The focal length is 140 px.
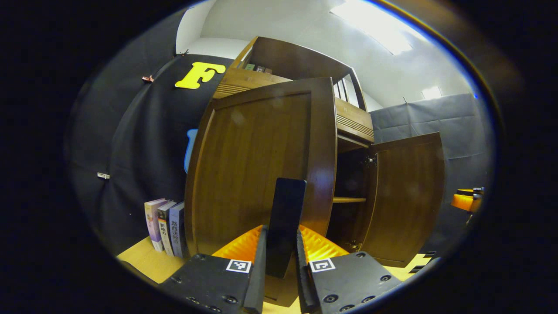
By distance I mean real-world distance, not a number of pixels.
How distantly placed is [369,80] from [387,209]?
249.4 centimetres

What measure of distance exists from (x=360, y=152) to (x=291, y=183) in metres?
0.501

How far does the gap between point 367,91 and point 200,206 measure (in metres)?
2.950

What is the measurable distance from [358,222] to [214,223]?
0.480 m

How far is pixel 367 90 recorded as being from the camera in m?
1.895

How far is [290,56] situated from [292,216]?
2.886ft

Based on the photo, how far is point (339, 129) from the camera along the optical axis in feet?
1.313

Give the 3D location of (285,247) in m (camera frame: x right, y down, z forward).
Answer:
(0.007, 0.093, 0.105)

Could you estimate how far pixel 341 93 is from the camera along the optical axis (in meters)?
0.732

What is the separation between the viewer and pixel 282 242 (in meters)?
0.107

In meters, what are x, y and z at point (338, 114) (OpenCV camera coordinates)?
(0.203, -0.170, 0.412)

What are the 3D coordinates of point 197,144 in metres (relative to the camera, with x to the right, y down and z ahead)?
(-0.173, -0.035, 0.262)

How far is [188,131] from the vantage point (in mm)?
629

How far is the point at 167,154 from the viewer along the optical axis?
563 mm

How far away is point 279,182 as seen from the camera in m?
0.122

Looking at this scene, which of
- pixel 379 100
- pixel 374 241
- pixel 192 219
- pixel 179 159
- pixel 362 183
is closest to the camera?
pixel 192 219

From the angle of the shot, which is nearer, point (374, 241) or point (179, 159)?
point (374, 241)

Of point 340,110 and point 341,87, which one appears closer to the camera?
point 340,110

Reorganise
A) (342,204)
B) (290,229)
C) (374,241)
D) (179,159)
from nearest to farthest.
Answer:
(290,229) → (374,241) → (342,204) → (179,159)

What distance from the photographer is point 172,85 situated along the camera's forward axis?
0.578 metres

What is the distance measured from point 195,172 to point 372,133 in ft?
1.936

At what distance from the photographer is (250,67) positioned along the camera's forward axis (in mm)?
599
